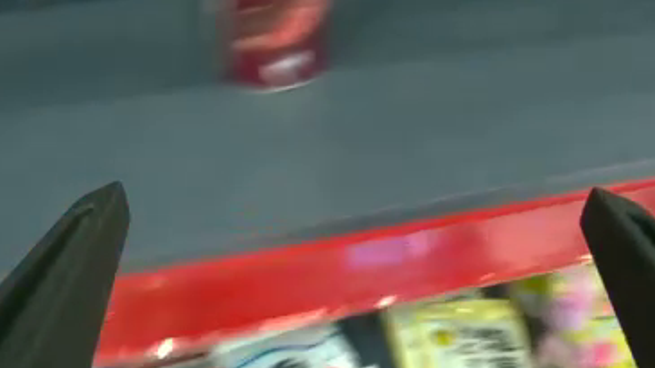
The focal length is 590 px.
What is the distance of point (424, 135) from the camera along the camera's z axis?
33.8cm

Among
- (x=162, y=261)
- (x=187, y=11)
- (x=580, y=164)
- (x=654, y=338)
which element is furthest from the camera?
(x=187, y=11)

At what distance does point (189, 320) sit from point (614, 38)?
35.4 cm

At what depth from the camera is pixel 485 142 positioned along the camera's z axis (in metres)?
0.33

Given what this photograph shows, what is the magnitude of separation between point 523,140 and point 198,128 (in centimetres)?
18.6

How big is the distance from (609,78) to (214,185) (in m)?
0.26

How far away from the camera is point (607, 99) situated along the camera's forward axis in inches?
14.43

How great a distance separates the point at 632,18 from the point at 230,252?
362 millimetres

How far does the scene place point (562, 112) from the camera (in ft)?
1.17

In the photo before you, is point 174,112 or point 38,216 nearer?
point 38,216

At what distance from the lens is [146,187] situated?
1.006 ft

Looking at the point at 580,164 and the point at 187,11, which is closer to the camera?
the point at 580,164

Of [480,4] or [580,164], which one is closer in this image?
[580,164]

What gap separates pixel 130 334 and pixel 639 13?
431 mm

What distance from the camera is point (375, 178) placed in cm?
31.0

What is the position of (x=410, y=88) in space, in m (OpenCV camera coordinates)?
(0.052, -0.059, 0.378)

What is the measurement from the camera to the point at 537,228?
30.1 centimetres

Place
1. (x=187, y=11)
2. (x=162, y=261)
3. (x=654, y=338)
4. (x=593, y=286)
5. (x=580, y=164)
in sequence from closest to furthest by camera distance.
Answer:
1. (x=654, y=338)
2. (x=162, y=261)
3. (x=580, y=164)
4. (x=187, y=11)
5. (x=593, y=286)

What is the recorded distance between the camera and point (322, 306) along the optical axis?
0.933ft

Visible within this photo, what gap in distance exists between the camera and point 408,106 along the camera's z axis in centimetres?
36.2

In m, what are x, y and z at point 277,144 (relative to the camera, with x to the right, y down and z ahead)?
(-0.028, -0.021, 0.335)

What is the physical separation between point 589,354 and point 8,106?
0.60 m

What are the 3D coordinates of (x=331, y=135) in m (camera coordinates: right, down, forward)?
(0.002, -0.027, 0.340)
